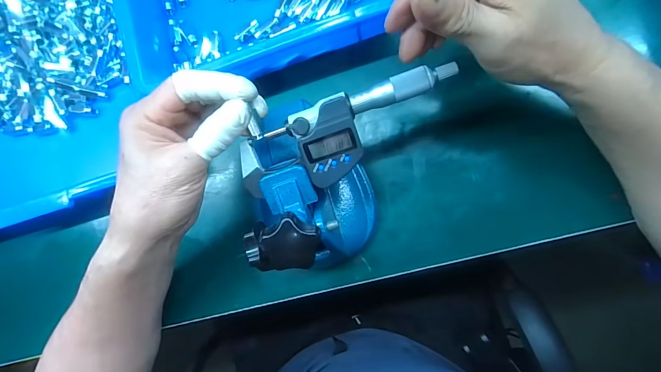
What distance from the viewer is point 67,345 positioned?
281mm

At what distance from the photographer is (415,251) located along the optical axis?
1.033 feet

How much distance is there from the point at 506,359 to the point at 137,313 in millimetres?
428

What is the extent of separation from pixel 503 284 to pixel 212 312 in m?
0.38

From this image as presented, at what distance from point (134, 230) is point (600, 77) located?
12.20 inches

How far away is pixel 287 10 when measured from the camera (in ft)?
1.11

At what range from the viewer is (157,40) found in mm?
355

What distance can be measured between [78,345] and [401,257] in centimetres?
27.3

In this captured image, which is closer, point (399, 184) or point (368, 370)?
point (399, 184)

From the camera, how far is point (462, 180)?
1.030 feet

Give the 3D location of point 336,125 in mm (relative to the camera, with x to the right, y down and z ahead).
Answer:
(4, -41, 237)

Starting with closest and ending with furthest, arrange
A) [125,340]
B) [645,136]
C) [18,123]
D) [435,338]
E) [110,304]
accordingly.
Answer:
1. [645,136]
2. [110,304]
3. [125,340]
4. [18,123]
5. [435,338]

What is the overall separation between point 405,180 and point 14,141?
16.74 inches

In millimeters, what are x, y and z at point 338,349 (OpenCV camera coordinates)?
(10, 213, 459)

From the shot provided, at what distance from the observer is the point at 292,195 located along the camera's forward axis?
25.1 centimetres

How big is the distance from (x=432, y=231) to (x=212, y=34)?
28.4 cm

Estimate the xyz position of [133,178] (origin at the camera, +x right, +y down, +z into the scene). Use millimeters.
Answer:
(-130, -5, 232)

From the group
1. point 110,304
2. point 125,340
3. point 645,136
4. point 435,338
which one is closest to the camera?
point 645,136

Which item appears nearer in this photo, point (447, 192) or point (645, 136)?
point (645, 136)

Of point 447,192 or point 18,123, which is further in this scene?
point 18,123

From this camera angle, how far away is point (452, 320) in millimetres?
500

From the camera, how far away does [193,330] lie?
0.58 meters

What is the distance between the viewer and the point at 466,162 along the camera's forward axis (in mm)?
312
